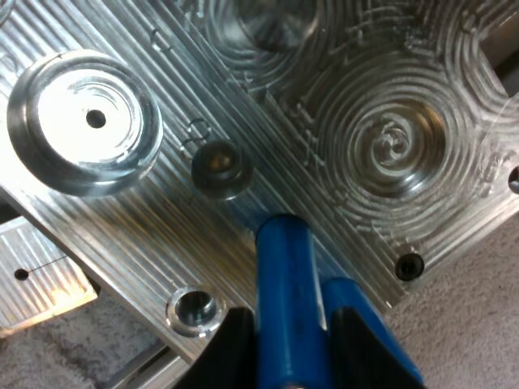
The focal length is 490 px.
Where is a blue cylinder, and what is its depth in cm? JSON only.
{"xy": [293, 342], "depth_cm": 9.9}
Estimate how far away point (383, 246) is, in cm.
16.5
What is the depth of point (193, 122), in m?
0.14
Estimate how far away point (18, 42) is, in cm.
13.0
